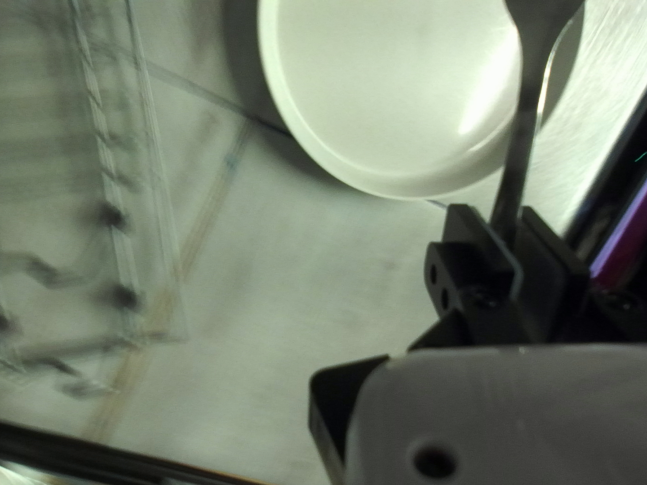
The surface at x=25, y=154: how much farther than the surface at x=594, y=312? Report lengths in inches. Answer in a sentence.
Relative to the surface at x=594, y=312, the surface at x=25, y=154 is further back by 8.1 inches.
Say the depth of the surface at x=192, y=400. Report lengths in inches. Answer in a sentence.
From the lens, the surface at x=192, y=400 is about 16.0 inches away.
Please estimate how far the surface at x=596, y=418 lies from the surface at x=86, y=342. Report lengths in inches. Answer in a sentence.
The actual distance between the surface at x=596, y=418 and the surface at x=86, y=342 is close to 14.8 inches.
